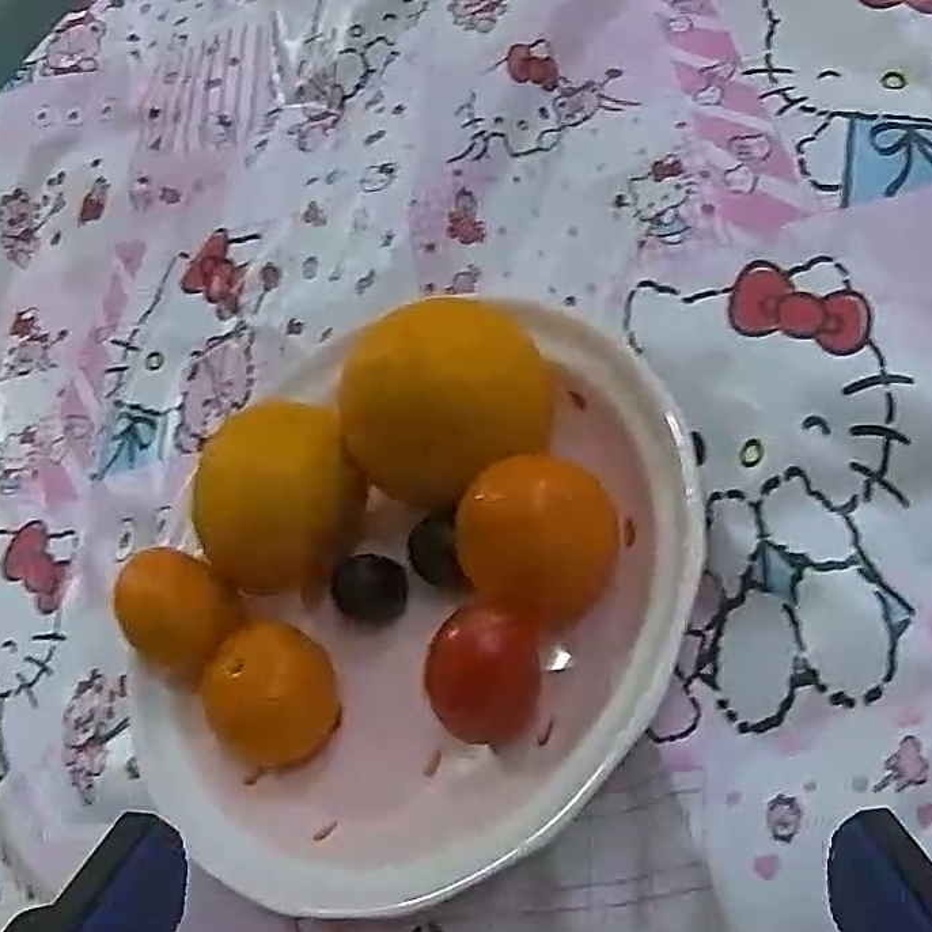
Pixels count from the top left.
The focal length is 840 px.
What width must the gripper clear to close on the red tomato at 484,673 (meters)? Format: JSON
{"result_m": 0.030}
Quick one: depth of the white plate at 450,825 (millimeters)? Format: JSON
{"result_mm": 213}
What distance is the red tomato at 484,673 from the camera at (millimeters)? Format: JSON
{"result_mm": 207}
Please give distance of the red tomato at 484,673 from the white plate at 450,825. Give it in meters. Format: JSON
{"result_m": 0.042}
